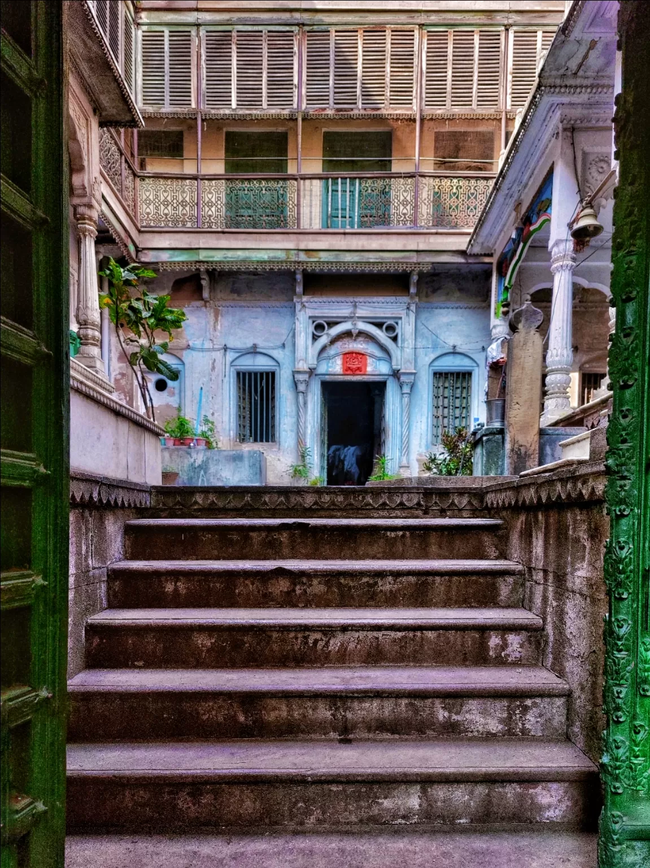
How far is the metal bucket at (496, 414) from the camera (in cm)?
538.7
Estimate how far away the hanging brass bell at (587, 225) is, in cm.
466.4
